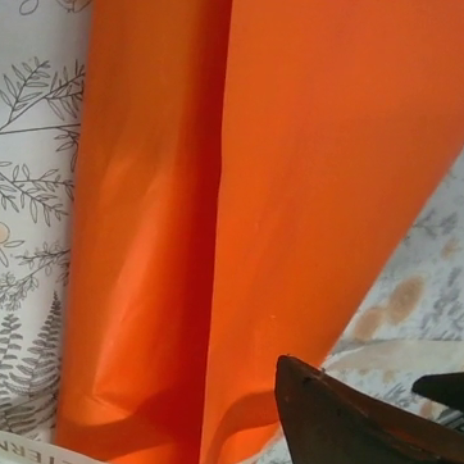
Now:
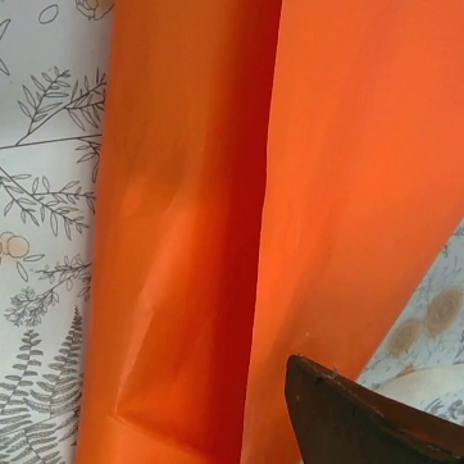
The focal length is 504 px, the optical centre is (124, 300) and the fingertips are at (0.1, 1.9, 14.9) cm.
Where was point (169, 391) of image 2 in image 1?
[144, 373]
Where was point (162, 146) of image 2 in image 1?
[138, 136]
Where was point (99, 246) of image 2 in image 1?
[77, 233]
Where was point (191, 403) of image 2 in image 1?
[163, 383]
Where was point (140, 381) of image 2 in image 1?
[117, 364]
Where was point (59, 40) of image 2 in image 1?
[39, 31]
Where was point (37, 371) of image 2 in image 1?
[17, 354]
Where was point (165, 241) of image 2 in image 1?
[141, 229]
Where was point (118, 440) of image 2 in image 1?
[95, 422]
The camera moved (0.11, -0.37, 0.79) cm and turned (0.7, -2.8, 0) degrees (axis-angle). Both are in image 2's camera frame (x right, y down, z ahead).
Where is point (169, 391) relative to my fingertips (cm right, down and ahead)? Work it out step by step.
Match in image 1: (144, 373)
Lens distortion: small
With the camera's turn undone = (144, 373) rotated by (-0.7, 2.8, 0) degrees = (169, 380)
Disparity in y = 380 - 391 = -11 px
Pixels from centre = 380 - 300 = 80 px
Depth = (focal length * move down - pixels from centre * move ahead) / disparity = (504 * (-0.37) - 80 * 0.79) / (-11) = (-186.48 - 63.2) / (-11) = -249.68 / (-11) = 22.7 cm
Right of the camera = (x - centre x) * depth / focal length = (169 - 124) * 22.7 / 504 = 2.0 cm
Down from the camera = (y - centre y) * depth / focal length = (391 - 300) * 22.7 / 504 = 4.1 cm
Offset = (right, down, depth) - fingertips = (2.0, 4.1, 22.7) - (0.1, 1.9, 14.9) = (1.9, 2.2, 7.8) cm
Would closing now pinch that exact spot? no
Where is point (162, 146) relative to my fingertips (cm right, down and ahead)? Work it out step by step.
Match in image 1: (138, 136)
Lens distortion: small
With the camera's turn undone = (138, 136) rotated by (-0.7, 2.8, 0) degrees = (163, 142)
Disparity in y = 142 - 146 = -4 px, too small to triangulate
Estimated depth: about 17.6 cm
Right of the camera = (x - centre x) * depth / focal length = (162 - 124) * 17.6 / 504 = 1.3 cm
Down from the camera = (y - centre y) * depth / focal length = (146 - 300) * 17.6 / 504 = -5.4 cm
Offset = (right, down, depth) - fingertips = (1.3, -5.4, 17.6) - (0.1, 1.9, 14.9) = (1.2, -7.3, 2.7) cm
Would closing now pinch that exact spot? no
